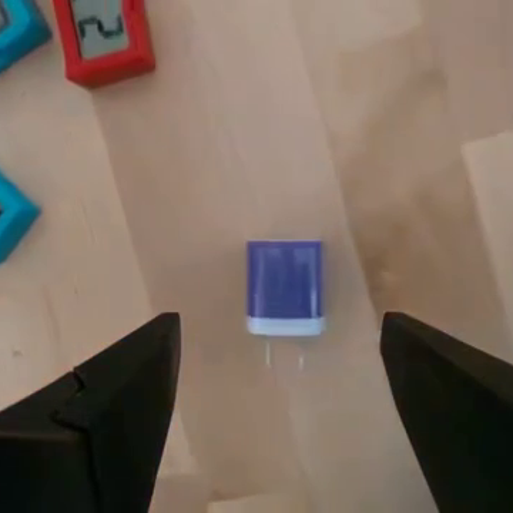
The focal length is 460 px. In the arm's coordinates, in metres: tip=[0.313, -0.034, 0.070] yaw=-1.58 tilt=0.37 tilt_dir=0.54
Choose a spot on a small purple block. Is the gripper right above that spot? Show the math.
Small purple block: pixel (285, 282)
Going straight down, the gripper lands at: (307, 297)
Offset right in the image ≈ -0.008 m
Offset up in the image ≈ 0.005 m
Image right, in the arm's axes = (cos(yaw), sin(yaw)) = (cos(-1.58), sin(-1.58)) = (-0.009, -1.000)
Image up, in the arm's axes = (-sin(yaw), cos(yaw)) = (1.000, -0.009)
Move = offset right * image right + offset up * image up = -0.008 * (-0.009, -1.000) + 0.005 * (1.000, -0.009) = (0.005, 0.008) m
Target = tip + move = (0.313, -0.034) + (0.005, 0.008) = (0.318, -0.026) m
Distance to move = sqrt(0.005^2 + 0.008^2) = 0.009 m
Lined up (within 0.02 m)? 0.009 < 0.02, so yes
